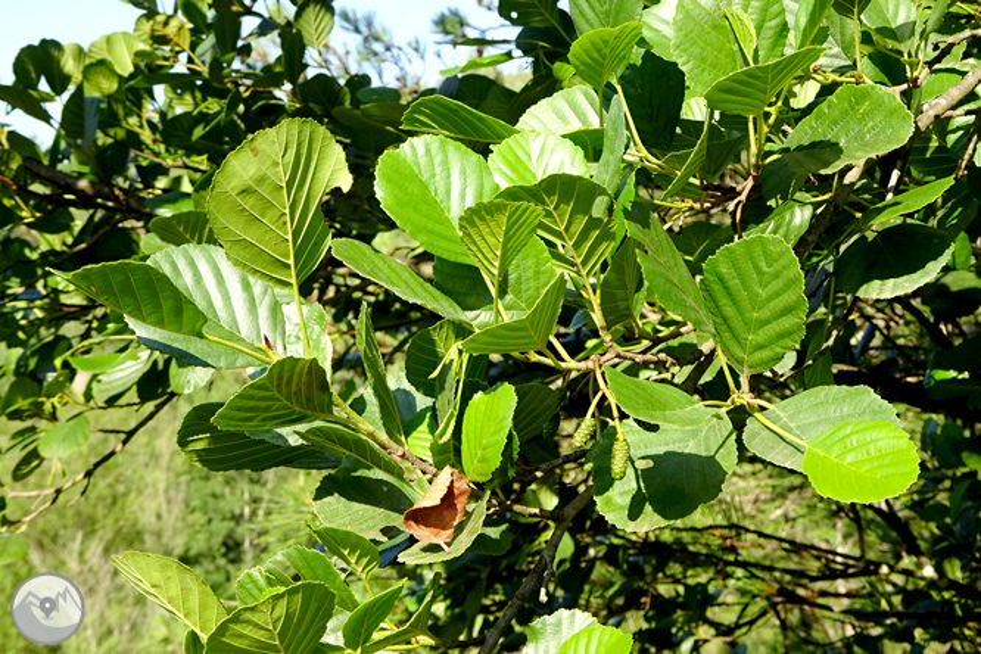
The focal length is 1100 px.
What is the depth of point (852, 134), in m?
0.517
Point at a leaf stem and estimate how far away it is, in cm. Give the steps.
Pixel: (778, 429)
Edge pixels: (750, 411), (809, 447)
Size in pixels = √((809 - 750)² + (447 - 411)²) = 69 px
Actual size ≈ 3.0 cm
Distance = focal length × actual size / size in pixels = 1100 × 3.0 / 69 = 47.8 cm
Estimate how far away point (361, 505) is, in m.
0.524
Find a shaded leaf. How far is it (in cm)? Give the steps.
Pixel: (239, 447)
Edge pixels: (177, 432), (333, 466)
Size in pixels = √((333 - 177)² + (466 - 432)²) = 160 px
Actual size ≈ 7.6 cm
Distance = focal length × actual size / size in pixels = 1100 × 7.6 / 160 = 52.2 cm
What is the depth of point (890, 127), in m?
0.503
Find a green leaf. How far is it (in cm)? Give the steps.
Pixel: (277, 201)
Edge pixels: (255, 276), (302, 120)
Size in pixels = √((302 - 255)² + (276 - 120)²) = 163 px
Actual size ≈ 7.0 cm
Distance = focal length × actual size / size in pixels = 1100 × 7.0 / 163 = 47.2 cm
